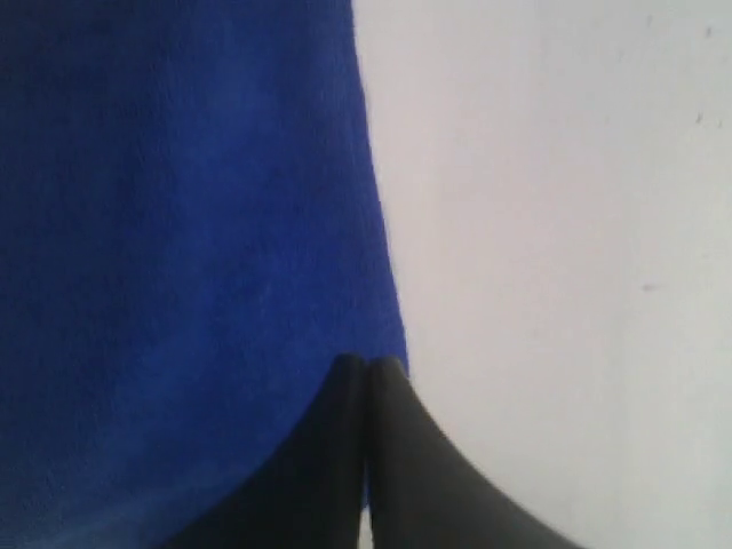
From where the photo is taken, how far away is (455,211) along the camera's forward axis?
178mm

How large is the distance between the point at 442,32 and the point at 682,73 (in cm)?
7.9

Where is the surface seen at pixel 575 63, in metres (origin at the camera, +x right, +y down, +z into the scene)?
(0.064, -0.057, 0.173)

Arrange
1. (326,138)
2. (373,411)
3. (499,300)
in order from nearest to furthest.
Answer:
1. (373,411)
2. (326,138)
3. (499,300)

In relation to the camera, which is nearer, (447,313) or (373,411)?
(373,411)

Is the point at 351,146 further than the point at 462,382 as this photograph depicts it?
No

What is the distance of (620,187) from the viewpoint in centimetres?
18.5

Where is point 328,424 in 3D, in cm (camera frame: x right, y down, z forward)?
(-0.6, 2.7, 8.7)

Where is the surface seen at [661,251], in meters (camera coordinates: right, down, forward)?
(0.100, 0.000, 0.192)

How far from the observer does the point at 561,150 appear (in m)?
0.179

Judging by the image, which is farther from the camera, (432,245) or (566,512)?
(566,512)

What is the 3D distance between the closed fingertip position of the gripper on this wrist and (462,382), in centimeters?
8.1

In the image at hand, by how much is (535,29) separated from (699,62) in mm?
56

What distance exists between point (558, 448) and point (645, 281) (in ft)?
0.219

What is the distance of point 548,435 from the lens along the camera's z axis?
20.2cm

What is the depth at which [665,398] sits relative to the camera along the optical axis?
0.678 ft

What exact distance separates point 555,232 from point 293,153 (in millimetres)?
89

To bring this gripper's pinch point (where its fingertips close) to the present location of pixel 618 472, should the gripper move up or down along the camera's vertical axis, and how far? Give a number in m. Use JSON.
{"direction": "down", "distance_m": 0.051}

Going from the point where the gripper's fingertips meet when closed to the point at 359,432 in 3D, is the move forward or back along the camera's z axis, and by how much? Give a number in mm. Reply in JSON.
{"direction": "back", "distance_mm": 32}

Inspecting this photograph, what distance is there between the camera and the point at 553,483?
0.207 meters

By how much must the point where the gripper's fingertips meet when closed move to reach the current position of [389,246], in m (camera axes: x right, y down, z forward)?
(0.008, -0.033, 0.057)

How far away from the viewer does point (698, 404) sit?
209 mm

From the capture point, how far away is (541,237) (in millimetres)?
184

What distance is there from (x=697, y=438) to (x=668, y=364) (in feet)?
0.114

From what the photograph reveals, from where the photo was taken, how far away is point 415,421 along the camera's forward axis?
89 millimetres

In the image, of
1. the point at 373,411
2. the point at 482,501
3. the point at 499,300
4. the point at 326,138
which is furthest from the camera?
the point at 499,300

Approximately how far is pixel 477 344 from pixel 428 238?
0.041 meters
